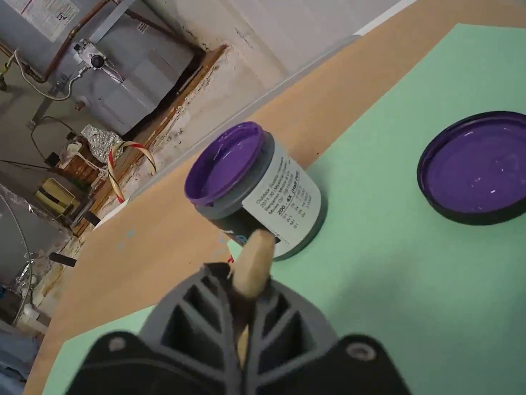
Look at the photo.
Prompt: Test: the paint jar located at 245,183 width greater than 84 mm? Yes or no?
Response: no

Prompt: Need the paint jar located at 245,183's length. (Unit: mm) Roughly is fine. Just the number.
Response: 103

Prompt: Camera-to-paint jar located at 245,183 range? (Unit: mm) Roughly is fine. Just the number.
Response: 208

